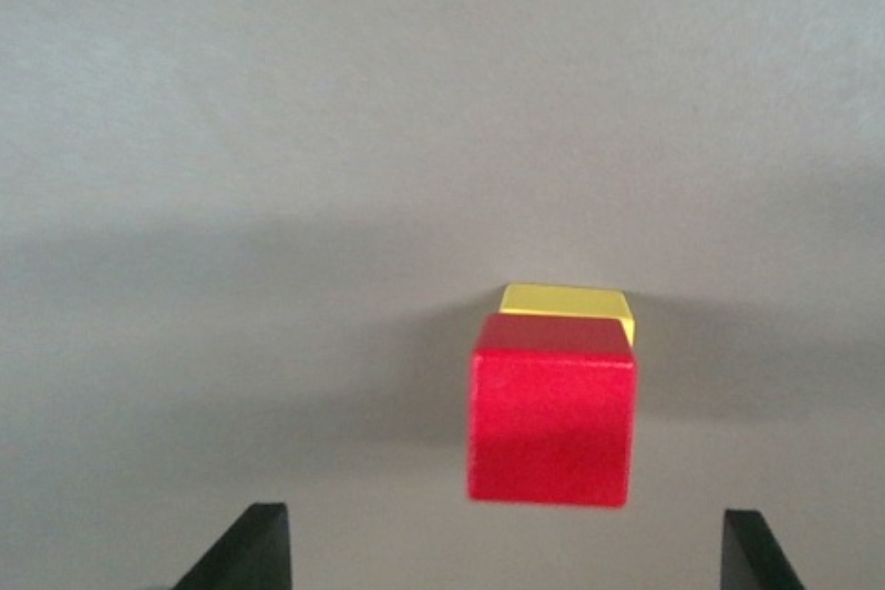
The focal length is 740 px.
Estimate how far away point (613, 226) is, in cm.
31.1
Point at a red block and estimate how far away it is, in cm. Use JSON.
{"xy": [554, 380], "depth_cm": 22.0}
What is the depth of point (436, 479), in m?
0.33
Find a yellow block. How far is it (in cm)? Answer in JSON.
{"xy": [523, 296], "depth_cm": 29.4}
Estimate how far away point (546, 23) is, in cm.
29.5
